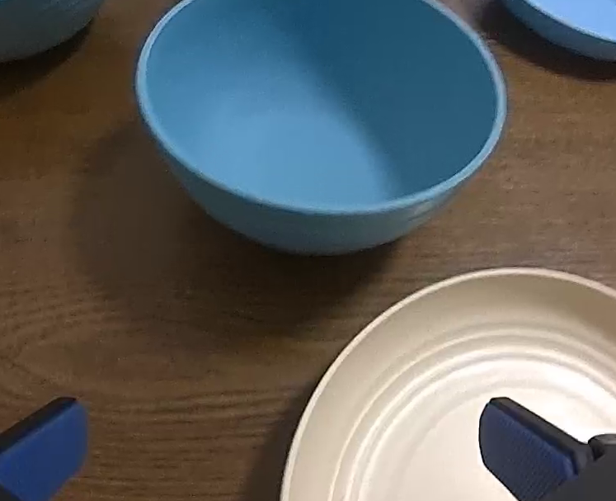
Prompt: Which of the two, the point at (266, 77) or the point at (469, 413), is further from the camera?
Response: point at (266, 77)

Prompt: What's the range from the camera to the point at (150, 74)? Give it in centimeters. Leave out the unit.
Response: 23.7

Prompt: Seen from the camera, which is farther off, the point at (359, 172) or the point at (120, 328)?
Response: point at (359, 172)

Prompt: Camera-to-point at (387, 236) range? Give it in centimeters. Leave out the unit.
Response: 23.8

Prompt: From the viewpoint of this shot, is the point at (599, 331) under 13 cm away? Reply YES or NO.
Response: NO

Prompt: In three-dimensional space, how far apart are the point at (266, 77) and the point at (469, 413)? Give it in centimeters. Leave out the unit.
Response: 18.7

